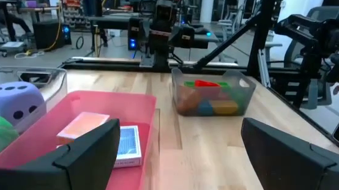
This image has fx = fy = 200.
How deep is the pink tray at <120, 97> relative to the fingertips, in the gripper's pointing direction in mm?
300 mm from the fingertips.

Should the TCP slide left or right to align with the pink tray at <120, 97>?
The pink tray at <120, 97>? left.

